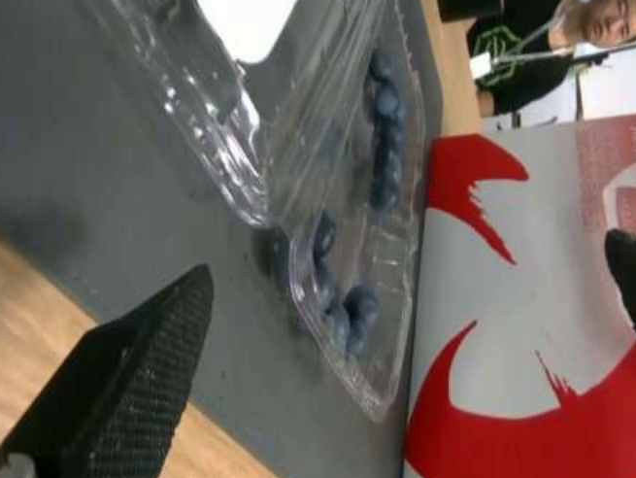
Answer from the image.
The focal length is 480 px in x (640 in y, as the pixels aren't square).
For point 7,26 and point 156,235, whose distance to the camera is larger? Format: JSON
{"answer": "point 156,235"}
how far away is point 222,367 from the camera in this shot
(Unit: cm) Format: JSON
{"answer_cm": 18.2}
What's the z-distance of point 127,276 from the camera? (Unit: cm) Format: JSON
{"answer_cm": 14.6}
